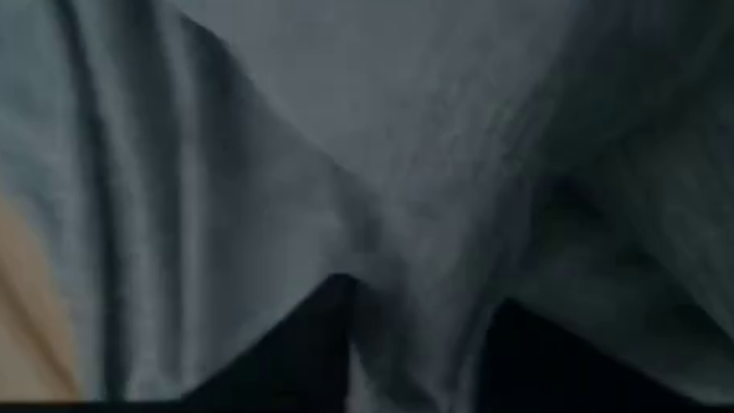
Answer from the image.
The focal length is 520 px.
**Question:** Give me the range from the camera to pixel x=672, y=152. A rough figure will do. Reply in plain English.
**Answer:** The distance from the camera to pixel x=672, y=152 is 9 cm.

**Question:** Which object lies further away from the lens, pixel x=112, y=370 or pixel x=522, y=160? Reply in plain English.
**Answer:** Depth comparison of pixel x=112, y=370 and pixel x=522, y=160: the farther is pixel x=112, y=370.

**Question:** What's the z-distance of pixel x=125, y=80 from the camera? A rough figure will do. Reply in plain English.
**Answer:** The distance from the camera to pixel x=125, y=80 is 14 cm.

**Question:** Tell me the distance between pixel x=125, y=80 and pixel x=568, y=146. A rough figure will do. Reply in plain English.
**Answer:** The real-world distance between pixel x=125, y=80 and pixel x=568, y=146 is approximately 11 cm.

